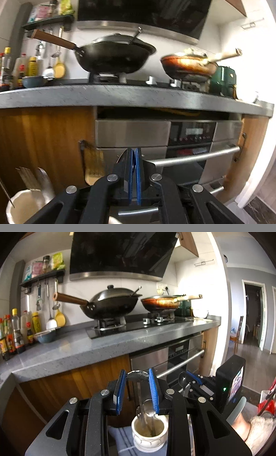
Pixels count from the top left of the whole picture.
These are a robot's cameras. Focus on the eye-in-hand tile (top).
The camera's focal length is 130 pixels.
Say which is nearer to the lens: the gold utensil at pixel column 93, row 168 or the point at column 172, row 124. The gold utensil at pixel column 93, row 168.
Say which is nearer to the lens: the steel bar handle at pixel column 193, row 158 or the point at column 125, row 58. The steel bar handle at pixel column 193, row 158.
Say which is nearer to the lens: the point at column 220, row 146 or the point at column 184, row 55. The point at column 220, row 146.
